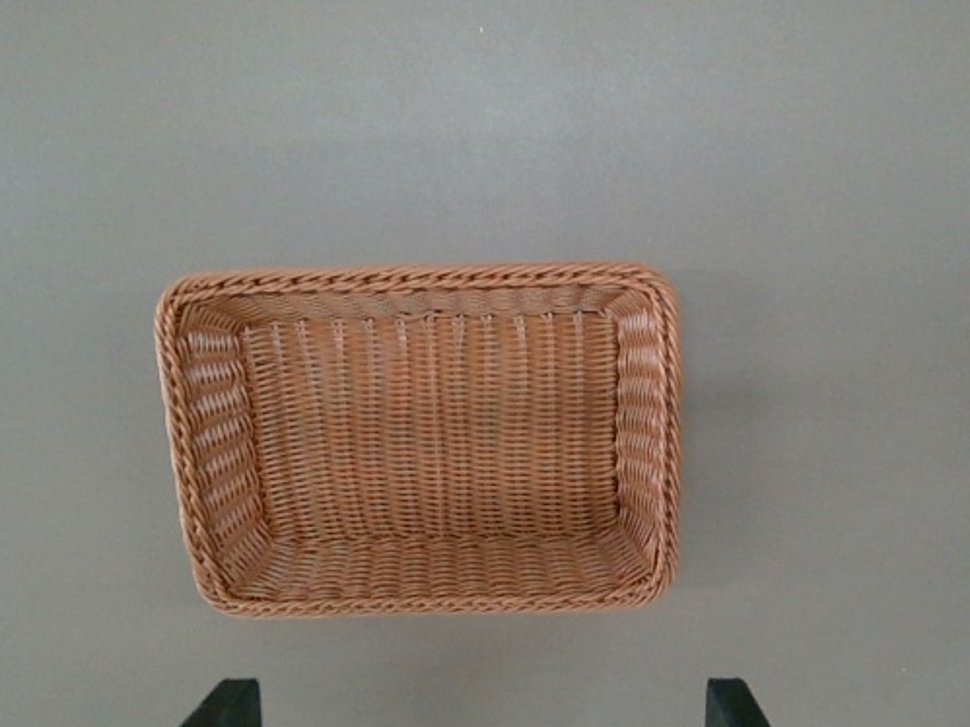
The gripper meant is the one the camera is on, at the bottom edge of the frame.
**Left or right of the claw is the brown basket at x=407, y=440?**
I'm going with left.

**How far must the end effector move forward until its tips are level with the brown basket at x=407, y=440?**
0.403 m from the fingertips.

